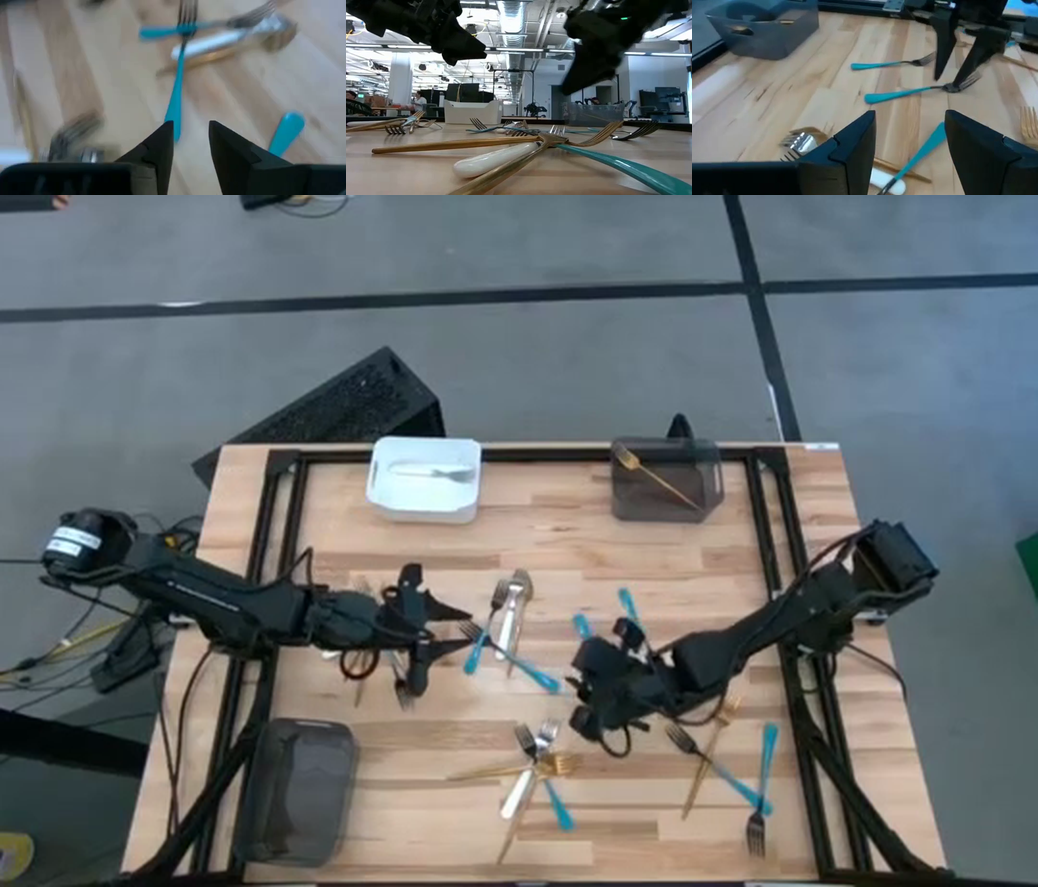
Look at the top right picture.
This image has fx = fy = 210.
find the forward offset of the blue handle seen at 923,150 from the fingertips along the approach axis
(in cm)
12.7 cm
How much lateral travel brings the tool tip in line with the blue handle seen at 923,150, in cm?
3.0 cm to the right
